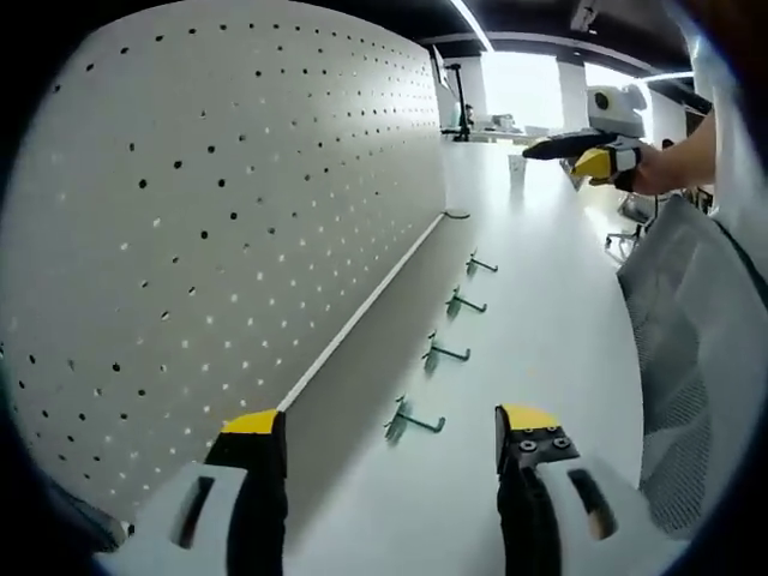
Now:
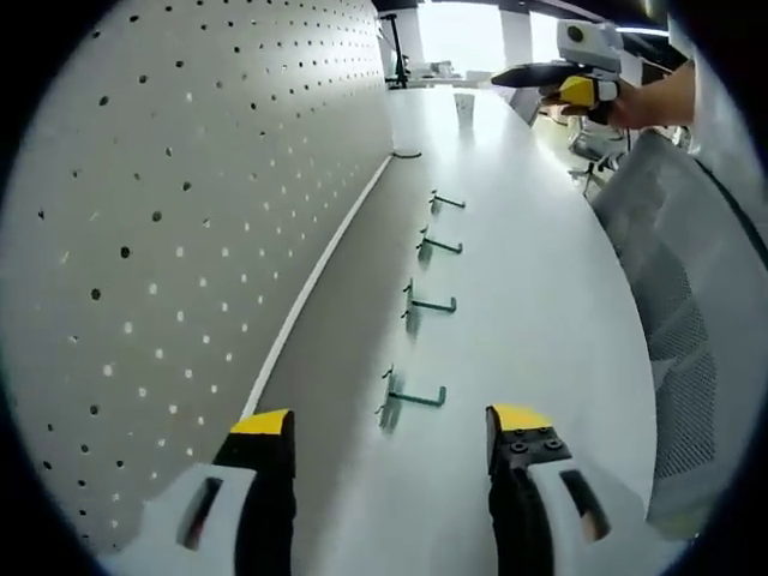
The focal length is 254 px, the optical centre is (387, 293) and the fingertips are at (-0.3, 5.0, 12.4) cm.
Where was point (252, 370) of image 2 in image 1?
[278, 391]
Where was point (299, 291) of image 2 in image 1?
[335, 334]
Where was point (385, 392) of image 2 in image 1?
[394, 412]
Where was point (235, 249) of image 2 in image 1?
[271, 276]
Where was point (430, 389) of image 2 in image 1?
[432, 417]
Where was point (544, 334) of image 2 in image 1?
[543, 388]
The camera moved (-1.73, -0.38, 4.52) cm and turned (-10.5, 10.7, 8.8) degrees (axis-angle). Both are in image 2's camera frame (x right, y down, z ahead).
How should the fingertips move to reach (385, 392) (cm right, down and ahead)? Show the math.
Same point in image 1: (394, 412)
Lens distortion: too large to triangulate
Depth by eye ≈ 17.4 cm
Right of the camera ≈ -0.2 cm
Down from the camera ≈ 7.2 cm
From the fingertips = (right, down, depth) - fingertips = (-0.2, 7.2, 17.4) - (-0.3, 5.0, 12.4) = (0.1, 2.2, 5.0) cm
If I closed now, would that point be between the fingertips? no
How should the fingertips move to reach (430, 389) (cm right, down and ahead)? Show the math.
Same point in image 1: (432, 417)
Lens distortion: too large to triangulate
Depth by eye ≈ 17.0 cm
Right of the camera ≈ 3.0 cm
Down from the camera ≈ 6.8 cm
From the fingertips = (right, down, depth) - fingertips = (3.0, 6.8, 17.0) - (-0.3, 5.0, 12.4) = (3.3, 1.8, 4.6) cm
If I closed now, would that point be between the fingertips? no
